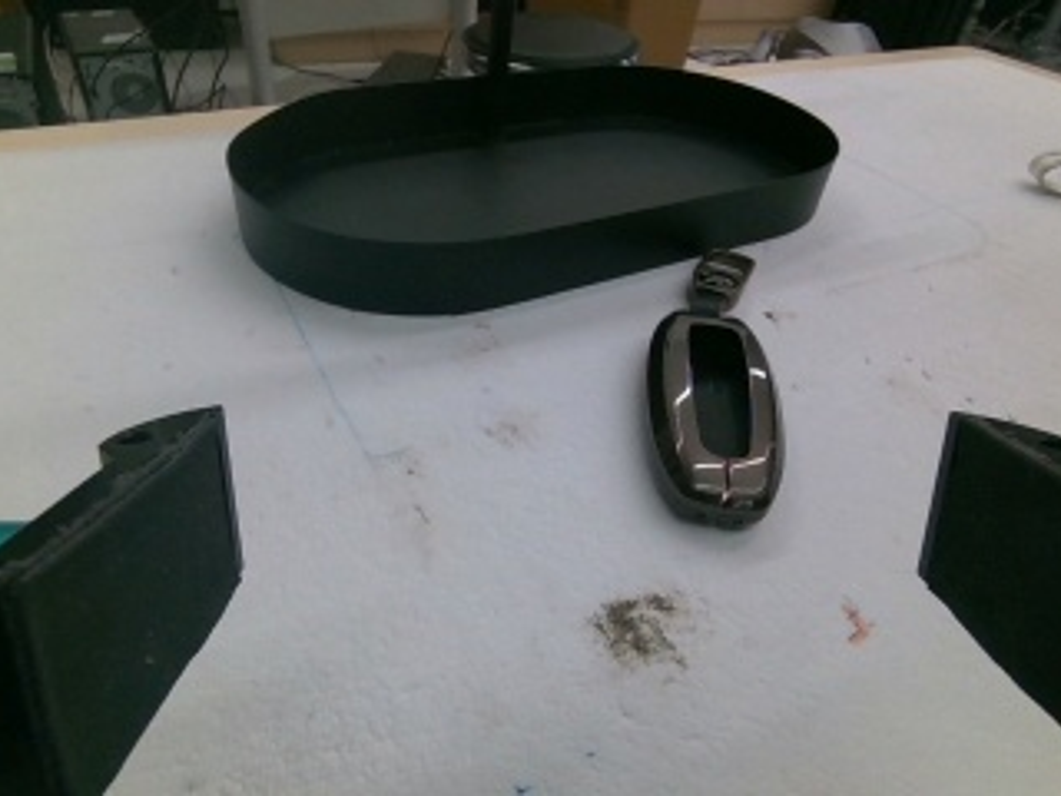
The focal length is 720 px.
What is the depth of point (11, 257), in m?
0.277
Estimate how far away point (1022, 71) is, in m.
0.615
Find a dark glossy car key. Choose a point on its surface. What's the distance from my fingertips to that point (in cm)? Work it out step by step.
Where the fingertips would meet: pixel (569, 445), depth ~ 11.4 cm
Dark glossy car key: pixel (714, 406), depth ~ 22.1 cm
Forward = object depth - fingertip depth = 22.1 - 11.4 = 10.7 cm
Right of the fingertips ~ 5.4 cm
Down from the fingertips ~ -0.5 cm
Total distance = sqrt(forward**2 + right**2 + down**2) = sqrt(10.7**2 + 5.4**2 + (-0.5)**2) = 12.0 cm
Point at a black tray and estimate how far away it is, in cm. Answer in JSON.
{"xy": [442, 197], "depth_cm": 33.8}
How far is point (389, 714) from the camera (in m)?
0.156
